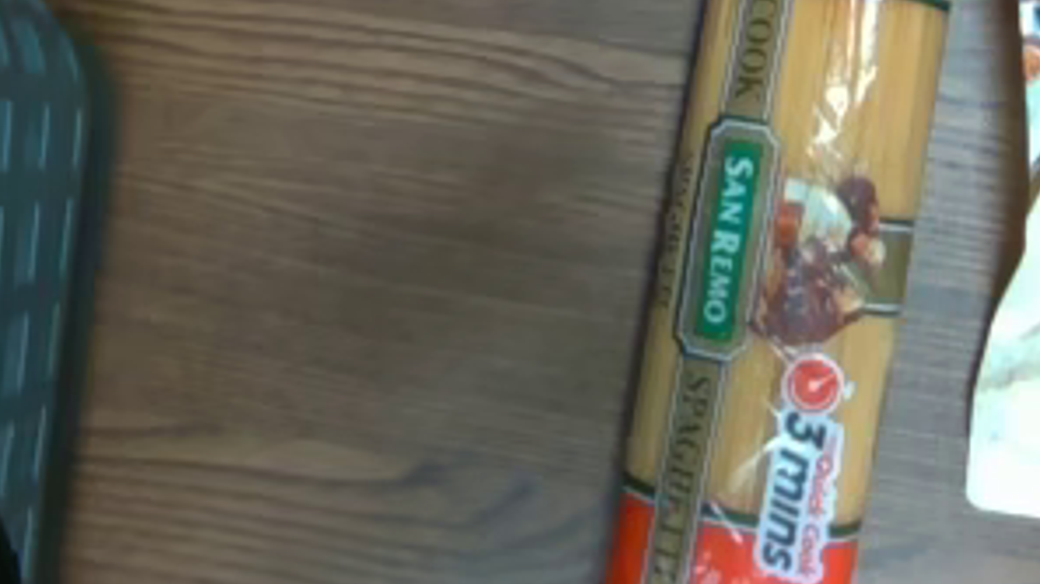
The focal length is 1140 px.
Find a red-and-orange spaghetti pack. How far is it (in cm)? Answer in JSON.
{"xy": [789, 222], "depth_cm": 36.8}
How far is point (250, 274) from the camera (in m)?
0.43
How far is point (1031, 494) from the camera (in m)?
0.40
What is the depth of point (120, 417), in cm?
43.5
